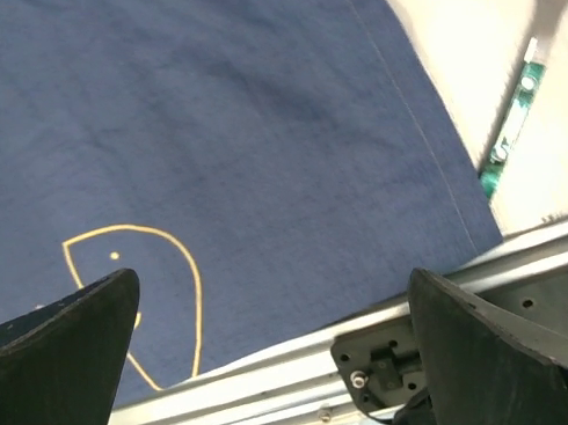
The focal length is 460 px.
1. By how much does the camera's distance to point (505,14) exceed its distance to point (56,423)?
18.3 centimeters
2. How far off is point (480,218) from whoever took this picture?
31.1 centimeters
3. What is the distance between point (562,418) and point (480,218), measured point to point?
26.0 centimeters
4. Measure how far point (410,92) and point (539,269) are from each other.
15.6 centimeters
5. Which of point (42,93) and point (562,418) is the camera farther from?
Point (42,93)
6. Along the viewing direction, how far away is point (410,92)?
29.6 centimeters
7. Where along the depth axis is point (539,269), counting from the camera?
31.9 centimeters
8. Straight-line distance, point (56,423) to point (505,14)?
30.8 centimeters
